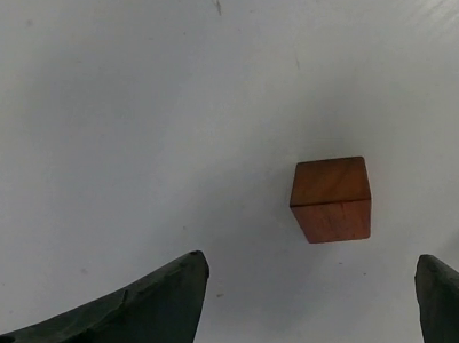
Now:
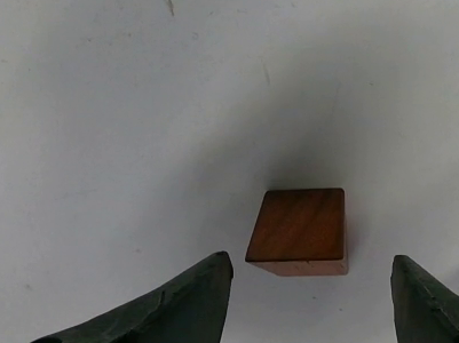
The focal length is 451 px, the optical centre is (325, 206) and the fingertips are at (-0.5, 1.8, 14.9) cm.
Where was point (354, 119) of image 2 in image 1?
[370, 95]
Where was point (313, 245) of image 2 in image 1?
[344, 192]
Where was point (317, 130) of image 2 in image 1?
[340, 109]
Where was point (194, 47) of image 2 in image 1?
[238, 40]
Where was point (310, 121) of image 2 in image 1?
[334, 100]
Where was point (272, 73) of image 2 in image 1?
[302, 59]
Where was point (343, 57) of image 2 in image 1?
[359, 43]
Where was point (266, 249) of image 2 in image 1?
[306, 197]
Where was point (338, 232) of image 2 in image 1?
[364, 184]
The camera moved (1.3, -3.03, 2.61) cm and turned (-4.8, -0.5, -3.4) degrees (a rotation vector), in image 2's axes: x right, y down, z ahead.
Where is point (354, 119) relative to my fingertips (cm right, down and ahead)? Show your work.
Match in image 1: (370, 95)
Lens distortion: small
Without the rotation = (370, 95) rotated by (4.8, 0.5, 3.4) degrees = (383, 57)
Disparity in y = 57 − 119 = -62 px
Pixels from centre = 57 − 206 = -149 px
Depth = (focal length × move down − pixels from centre × move ahead) / disparity = (451 × (-3.03) − (-149) × 2.61) / (-62) = (-1366.53 − (-388.89)) / (-62) = -977.64 / (-62) = 15.8 cm
Right of the camera = (x − centre x) × depth / focal length = (354 − 325) × 15.8 / 451 = 1.0 cm
Down from the camera = (y − centre y) × depth / focal length = (119 − 206) × 15.8 / 451 = -3.0 cm
From the fingertips = (right, down, depth) − fingertips = (1.0, -3.0, 15.8) − (-0.5, 1.8, 14.9) = (1.5, -4.8, 0.9) cm
Between the fingers? no
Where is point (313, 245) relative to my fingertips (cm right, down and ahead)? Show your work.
Match in image 1: (344, 192)
Lens distortion: small
Without the rotation = (344, 192) rotated by (4.8, 0.5, 3.4) degrees = (350, 155)
Disparity in y = 155 − 245 = -90 px
Pixels from centre = 155 − 206 = -51 px
Depth = (focal length × move down − pixels from centre × move ahead) / disparity = (451 × (-3.03) − (-51) × 2.61) / (-90) = (-1366.53 − (-133.11)) / (-90) = -1233.42 / (-90) = 13.7 cm
Right of the camera = (x − centre x) × depth / focal length = (313 − 325) × 13.7 / 451 = -0.4 cm
Down from the camera = (y − centre y) × depth / focal length = (245 − 206) × 13.7 / 451 = 1.2 cm
From the fingertips = (right, down, depth) − fingertips = (-0.4, 1.2, 13.7) − (-0.5, 1.8, 14.9) = (0.1, -0.6, -1.2) cm
Between the fingers? maybe
